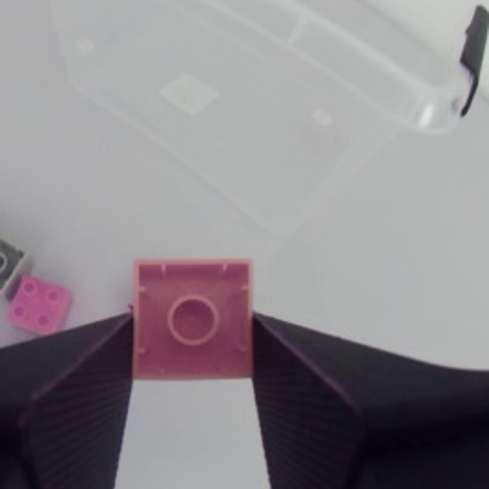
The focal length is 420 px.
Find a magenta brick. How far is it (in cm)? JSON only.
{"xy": [192, 292], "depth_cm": 10.2}
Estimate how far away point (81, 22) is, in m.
0.260
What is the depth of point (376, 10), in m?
0.504
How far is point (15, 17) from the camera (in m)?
0.382
